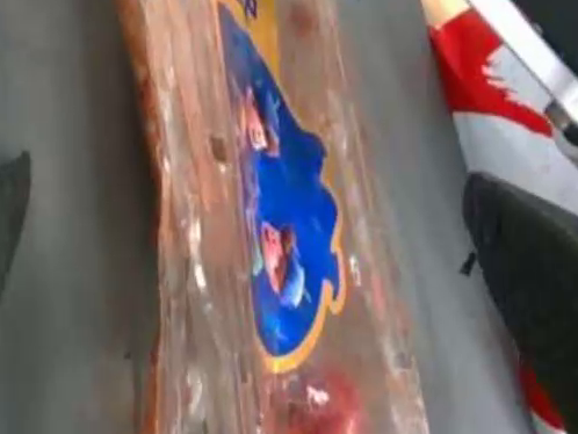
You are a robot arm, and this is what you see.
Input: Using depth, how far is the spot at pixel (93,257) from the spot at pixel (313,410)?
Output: about 0.060 m
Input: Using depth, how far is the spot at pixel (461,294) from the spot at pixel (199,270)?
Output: about 0.260 m
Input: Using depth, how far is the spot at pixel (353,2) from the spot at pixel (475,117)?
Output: about 0.159 m
